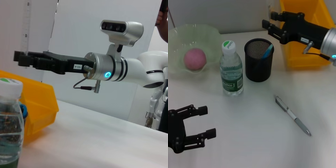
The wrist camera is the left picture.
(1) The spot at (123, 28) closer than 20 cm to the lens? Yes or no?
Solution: no
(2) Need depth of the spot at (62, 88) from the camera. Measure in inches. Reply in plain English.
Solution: The distance between the lens and the spot at (62, 88) is 36.7 in.
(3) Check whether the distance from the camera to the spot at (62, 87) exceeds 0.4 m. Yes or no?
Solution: yes
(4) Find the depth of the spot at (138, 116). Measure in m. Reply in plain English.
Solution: The spot at (138, 116) appears at a camera distance of 2.594 m.
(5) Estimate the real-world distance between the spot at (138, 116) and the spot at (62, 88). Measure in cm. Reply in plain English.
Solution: The spot at (138, 116) and the spot at (62, 88) sit about 186.1 cm from each other.
